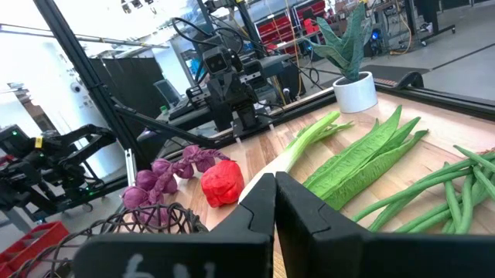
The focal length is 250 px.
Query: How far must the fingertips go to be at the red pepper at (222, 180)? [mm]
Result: 349 mm
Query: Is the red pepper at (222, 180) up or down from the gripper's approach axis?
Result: down
